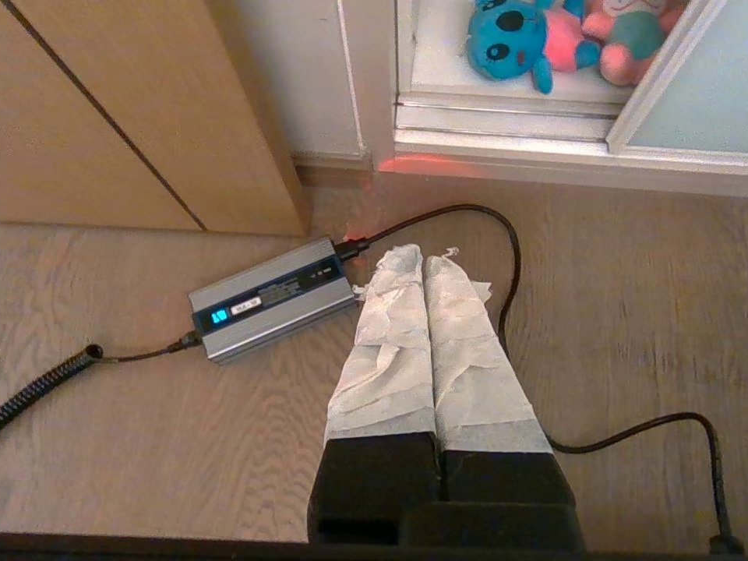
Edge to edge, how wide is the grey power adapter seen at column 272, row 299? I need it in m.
0.11 m
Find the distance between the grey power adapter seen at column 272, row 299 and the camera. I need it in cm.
72 cm
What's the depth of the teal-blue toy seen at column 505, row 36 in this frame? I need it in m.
0.71 m
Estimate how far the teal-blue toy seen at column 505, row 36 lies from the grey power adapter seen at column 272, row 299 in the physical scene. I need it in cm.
49 cm
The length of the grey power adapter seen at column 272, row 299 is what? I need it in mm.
220 mm
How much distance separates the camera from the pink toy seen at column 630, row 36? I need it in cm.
71 cm
